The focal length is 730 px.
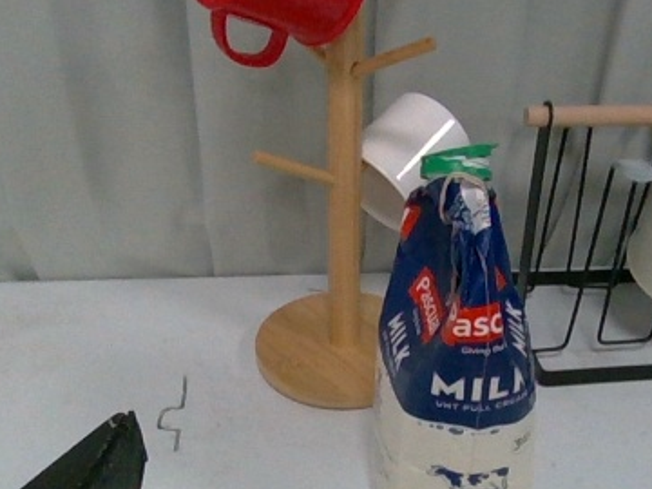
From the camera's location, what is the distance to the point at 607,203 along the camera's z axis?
572mm

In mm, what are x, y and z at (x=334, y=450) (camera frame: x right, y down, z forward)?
(5, 127, 443)

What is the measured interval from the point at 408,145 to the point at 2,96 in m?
0.274

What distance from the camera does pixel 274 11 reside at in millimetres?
357

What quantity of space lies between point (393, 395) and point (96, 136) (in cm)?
31.3

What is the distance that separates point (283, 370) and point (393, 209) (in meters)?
0.132

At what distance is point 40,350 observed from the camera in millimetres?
537

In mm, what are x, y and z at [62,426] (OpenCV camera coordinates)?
(-168, 117, 466)

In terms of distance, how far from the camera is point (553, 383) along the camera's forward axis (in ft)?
1.617

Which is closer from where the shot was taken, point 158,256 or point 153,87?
point 153,87

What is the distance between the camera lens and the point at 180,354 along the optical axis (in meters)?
0.532

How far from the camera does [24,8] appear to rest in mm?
466

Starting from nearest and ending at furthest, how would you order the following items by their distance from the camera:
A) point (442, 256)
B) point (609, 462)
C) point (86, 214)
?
point (442, 256) → point (609, 462) → point (86, 214)

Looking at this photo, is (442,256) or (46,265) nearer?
(442,256)

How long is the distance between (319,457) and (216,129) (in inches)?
9.39

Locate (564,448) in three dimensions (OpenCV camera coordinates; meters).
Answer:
(0.149, 0.127, 0.440)

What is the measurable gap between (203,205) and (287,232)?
70 millimetres

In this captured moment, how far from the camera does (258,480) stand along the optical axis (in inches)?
16.62

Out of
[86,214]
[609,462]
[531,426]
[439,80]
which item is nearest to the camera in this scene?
[531,426]

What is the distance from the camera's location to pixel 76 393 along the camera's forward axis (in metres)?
0.493

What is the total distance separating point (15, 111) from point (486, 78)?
326mm

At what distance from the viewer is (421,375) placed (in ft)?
1.003

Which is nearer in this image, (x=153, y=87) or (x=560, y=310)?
(x=153, y=87)
